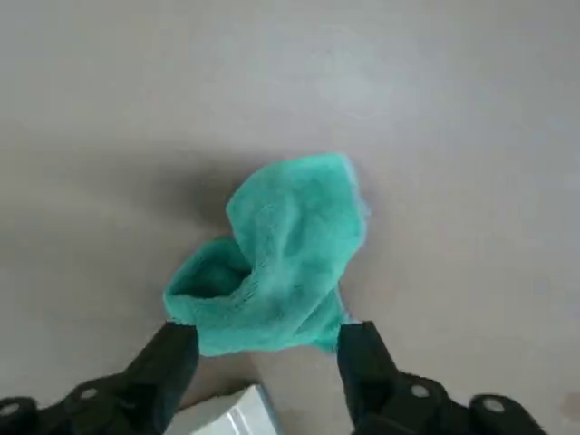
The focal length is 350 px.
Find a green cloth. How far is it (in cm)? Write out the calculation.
Pixel: (256, 290)
Endpoints: (261, 168), (268, 350)
Size in the image = sqrt((268 - 261)^2 + (350 - 168)^2) = 182 px
True size: about 10.2 cm
Distance = focal length * true size / size in the image = 350 * 10.2 / 182 = 19.6 cm
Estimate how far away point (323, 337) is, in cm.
22.6
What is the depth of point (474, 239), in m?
0.235
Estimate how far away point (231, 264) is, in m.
0.221
